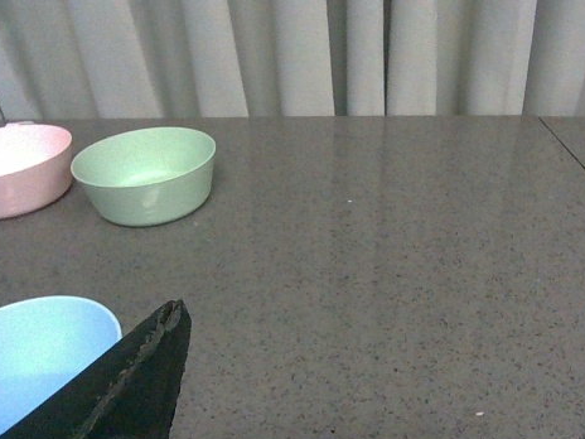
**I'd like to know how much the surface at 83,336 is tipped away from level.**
Around 77°.

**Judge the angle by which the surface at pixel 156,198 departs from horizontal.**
Around 74°.

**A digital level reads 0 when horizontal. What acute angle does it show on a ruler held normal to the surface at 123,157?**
Around 17°.

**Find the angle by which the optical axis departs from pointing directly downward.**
Around 58°.

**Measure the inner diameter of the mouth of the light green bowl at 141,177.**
Around 11.7 cm.

